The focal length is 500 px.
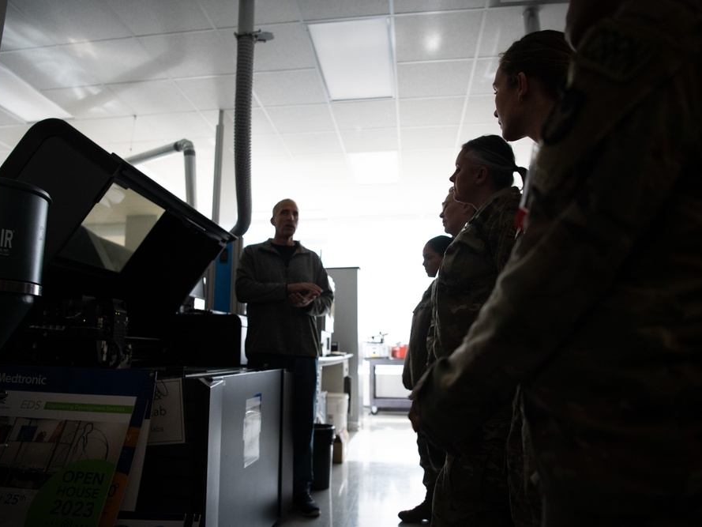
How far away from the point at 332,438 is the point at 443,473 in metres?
1.71

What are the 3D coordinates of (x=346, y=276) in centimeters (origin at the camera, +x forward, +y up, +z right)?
(510, -13, -5)

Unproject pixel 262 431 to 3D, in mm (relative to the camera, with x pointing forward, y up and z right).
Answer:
(1922, -656, -345)

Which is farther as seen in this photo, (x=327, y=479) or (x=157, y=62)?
(x=157, y=62)

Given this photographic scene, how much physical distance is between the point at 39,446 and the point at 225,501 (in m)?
0.55

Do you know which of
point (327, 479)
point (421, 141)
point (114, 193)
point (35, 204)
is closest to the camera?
point (35, 204)

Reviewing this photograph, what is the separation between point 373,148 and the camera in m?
5.03

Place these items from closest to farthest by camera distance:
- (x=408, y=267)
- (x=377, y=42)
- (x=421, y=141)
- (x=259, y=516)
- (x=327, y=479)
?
(x=259, y=516)
(x=327, y=479)
(x=377, y=42)
(x=421, y=141)
(x=408, y=267)

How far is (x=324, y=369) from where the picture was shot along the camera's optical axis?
4.55m

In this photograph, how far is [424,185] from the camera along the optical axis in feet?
20.2

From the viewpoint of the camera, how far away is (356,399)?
16.4 ft

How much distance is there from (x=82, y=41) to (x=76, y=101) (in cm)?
95

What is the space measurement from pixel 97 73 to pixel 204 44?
0.98m

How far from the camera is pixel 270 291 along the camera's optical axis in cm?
238

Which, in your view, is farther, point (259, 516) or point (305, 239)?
point (305, 239)

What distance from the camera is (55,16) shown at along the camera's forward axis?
9.88ft

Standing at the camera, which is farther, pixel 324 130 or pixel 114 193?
pixel 324 130

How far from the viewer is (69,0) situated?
9.42 feet

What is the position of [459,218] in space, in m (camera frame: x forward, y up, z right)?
(1.78, 0.16, 0.39)

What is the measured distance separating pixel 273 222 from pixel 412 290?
202 inches

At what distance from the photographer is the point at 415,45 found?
3.33m

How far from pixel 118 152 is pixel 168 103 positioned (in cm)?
139

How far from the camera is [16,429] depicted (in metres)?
1.33
